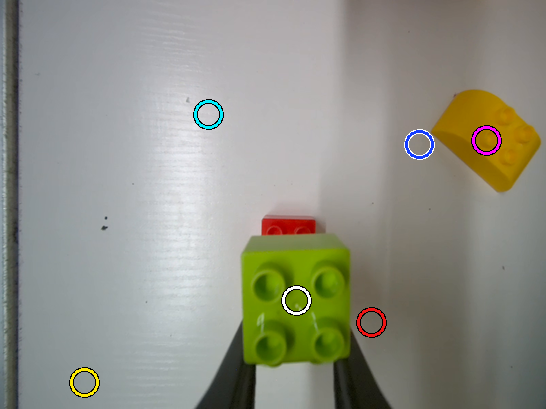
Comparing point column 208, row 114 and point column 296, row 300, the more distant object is point column 208, row 114.
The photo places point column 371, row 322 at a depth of fifteen centimetres.
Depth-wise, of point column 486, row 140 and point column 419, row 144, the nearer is point column 486, row 140.
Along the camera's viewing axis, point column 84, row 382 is sixteen centimetres out.
